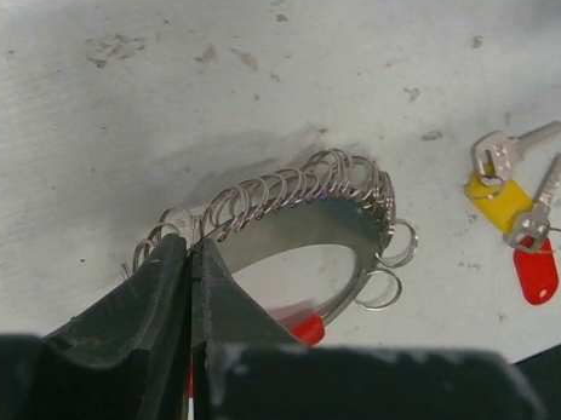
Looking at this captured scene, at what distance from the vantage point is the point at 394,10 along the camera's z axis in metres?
0.219

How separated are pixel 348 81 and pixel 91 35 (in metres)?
0.105

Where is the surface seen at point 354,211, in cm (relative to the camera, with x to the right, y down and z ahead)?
(3.1, 0.0, 23.5)

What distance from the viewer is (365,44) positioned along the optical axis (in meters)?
0.219

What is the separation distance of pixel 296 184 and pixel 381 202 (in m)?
0.043

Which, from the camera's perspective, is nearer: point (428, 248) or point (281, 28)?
point (281, 28)

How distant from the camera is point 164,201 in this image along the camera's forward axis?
20.8 centimetres

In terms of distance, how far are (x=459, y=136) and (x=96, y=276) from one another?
0.176 metres

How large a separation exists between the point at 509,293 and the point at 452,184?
0.085 metres

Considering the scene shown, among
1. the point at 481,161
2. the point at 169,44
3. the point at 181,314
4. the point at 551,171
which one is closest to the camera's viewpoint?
the point at 181,314

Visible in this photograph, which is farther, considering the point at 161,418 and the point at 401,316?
the point at 401,316

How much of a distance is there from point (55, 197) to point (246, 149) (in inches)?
3.08

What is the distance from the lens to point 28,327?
20.4 centimetres

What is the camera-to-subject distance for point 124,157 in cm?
19.5

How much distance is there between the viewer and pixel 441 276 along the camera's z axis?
28.4 cm

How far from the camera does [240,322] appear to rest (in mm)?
85

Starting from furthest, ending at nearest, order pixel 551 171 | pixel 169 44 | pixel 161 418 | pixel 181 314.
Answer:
pixel 551 171 → pixel 169 44 → pixel 181 314 → pixel 161 418

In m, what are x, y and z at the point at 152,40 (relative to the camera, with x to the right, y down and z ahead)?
(-0.047, -0.062, 0.184)

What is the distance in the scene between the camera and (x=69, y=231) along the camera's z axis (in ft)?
0.647

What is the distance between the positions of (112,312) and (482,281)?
0.824ft

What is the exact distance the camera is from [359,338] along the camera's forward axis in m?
0.277

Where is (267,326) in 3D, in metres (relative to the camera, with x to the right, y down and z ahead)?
(-0.002, 0.019, 0.085)

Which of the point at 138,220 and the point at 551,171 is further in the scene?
the point at 551,171
